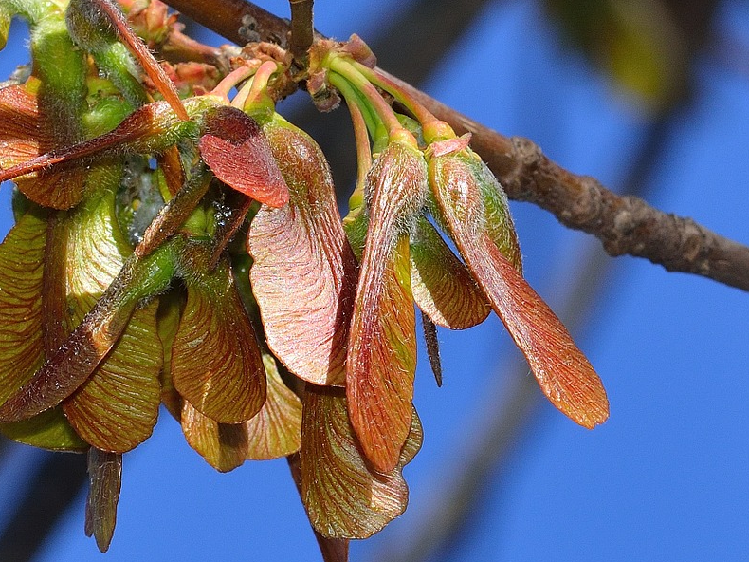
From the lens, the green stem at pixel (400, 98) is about 212 mm away.
